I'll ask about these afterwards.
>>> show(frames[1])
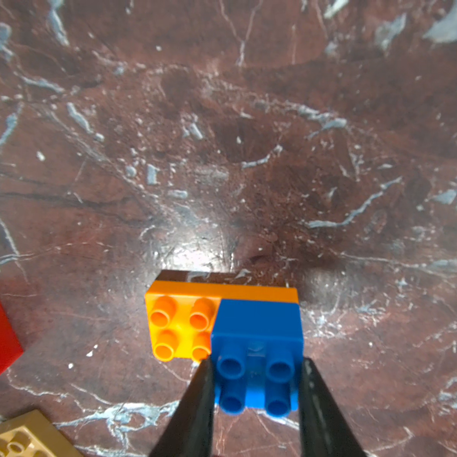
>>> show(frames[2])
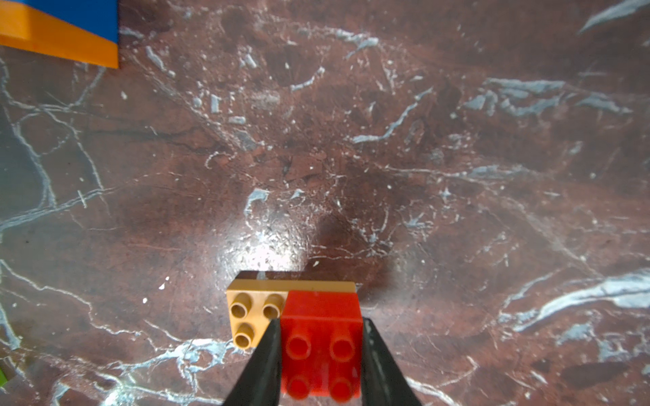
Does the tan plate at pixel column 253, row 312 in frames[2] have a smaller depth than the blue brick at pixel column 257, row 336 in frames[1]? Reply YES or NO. NO
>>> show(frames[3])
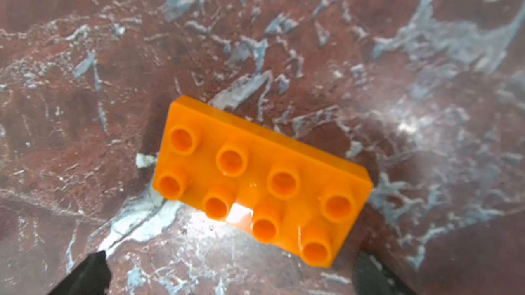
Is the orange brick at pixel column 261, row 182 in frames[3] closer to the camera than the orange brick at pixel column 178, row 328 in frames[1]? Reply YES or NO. YES
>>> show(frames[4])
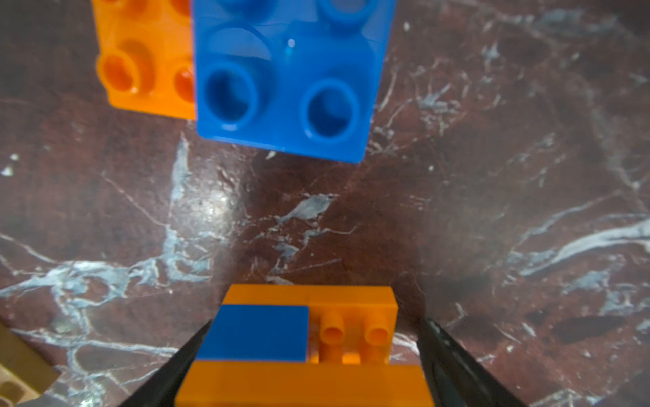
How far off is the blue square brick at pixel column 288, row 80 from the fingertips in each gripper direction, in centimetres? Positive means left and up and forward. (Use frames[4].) +0.6, +8.7, -1.9
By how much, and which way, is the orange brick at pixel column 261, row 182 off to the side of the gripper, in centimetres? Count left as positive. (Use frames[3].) -0.9
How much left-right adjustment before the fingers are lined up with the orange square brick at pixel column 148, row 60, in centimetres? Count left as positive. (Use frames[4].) +4.2
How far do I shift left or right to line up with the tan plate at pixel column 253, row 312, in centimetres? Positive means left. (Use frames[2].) +3.3
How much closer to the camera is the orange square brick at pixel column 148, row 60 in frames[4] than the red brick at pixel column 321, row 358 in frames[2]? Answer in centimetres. 3.1
